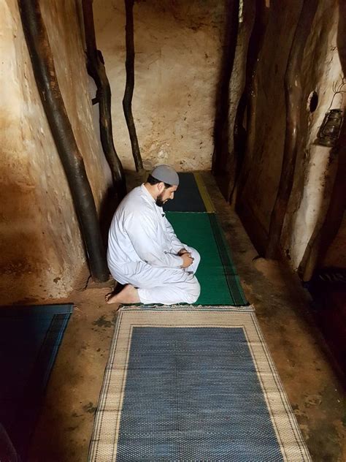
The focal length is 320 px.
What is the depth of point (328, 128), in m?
2.430
